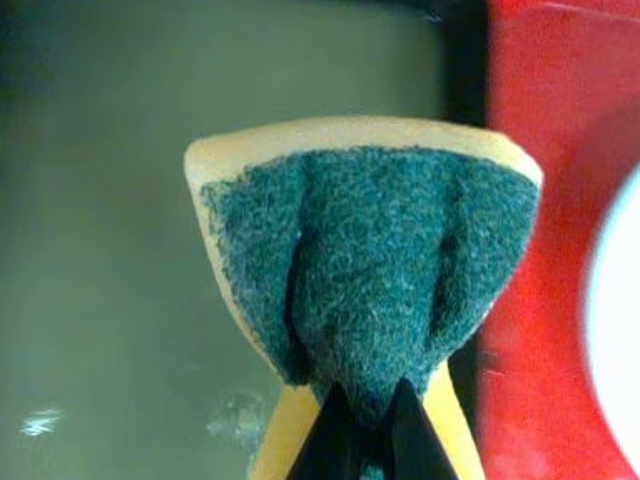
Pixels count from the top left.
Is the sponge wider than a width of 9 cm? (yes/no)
No

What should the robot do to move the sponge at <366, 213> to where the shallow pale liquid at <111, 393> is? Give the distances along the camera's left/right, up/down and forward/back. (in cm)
9.6 left, 6.5 down, 11.2 forward

